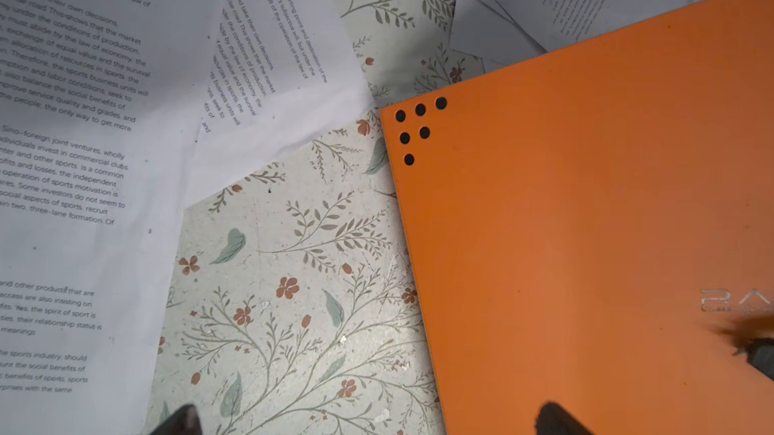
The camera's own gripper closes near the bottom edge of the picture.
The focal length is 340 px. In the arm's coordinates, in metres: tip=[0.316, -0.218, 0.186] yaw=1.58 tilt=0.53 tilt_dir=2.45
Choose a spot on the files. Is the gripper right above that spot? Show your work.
Files: at (17, 146)
Spot straight below the gripper: (283, 289)
Offset right in the image ≈ -0.145 m
Offset up in the image ≈ 0.089 m
Image right, in the arm's axes = (cos(yaw), sin(yaw)) = (cos(1.58), sin(1.58)) = (-0.009, 1.000)
Image up, in the arm's axes = (-sin(yaw), cos(yaw)) = (-1.000, -0.009)
Move = offset right × image right + offset up × image up = -0.145 × (-0.009, 1.000) + 0.089 × (-1.000, -0.009) = (-0.088, -0.146) m
Goal = tip + move = (0.316, -0.218) + (-0.088, -0.146) = (0.228, -0.364) m
Distance to move = √((-0.088)² + (-0.146)²) = 0.170 m
Lined up (within 0.02 m)? 0.170 ≥ 0.02, so no
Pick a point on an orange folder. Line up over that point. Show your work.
Orange folder: at (617, 220)
Spot straight below the gripper: (283, 289)
Offset right in the image ≈ 0.181 m
Offset up in the image ≈ 0.047 m
Image right, in the arm's axes = (cos(yaw), sin(yaw)) = (cos(1.58), sin(1.58)) = (-0.009, 1.000)
Image up, in the arm's axes = (-sin(yaw), cos(yaw)) = (-1.000, -0.009)
Move = offset right × image right + offset up × image up = 0.181 × (-0.009, 1.000) + 0.047 × (-1.000, -0.009) = (-0.049, 0.181) m
Goal = tip + move = (0.316, -0.218) + (-0.049, 0.181) = (0.267, -0.037) m
Distance to move = √((-0.049)² + 0.181²) = 0.188 m
Lined up already (within 0.02 m)? 0.188 ≥ 0.02, so no
